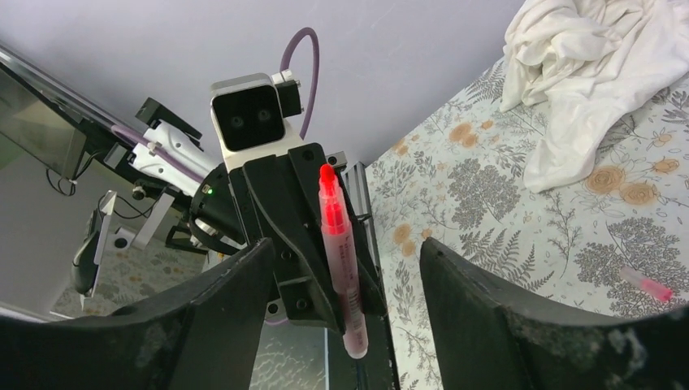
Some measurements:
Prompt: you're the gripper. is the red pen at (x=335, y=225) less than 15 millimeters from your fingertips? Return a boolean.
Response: False

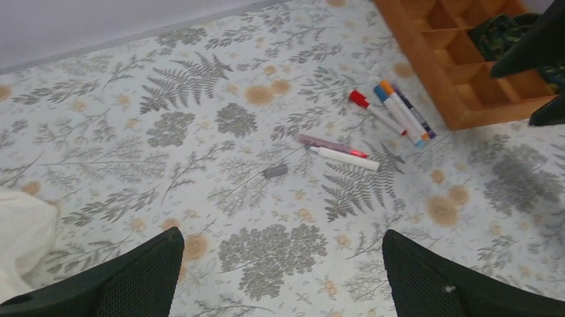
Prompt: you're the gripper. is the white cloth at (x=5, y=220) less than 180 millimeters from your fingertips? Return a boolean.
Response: False

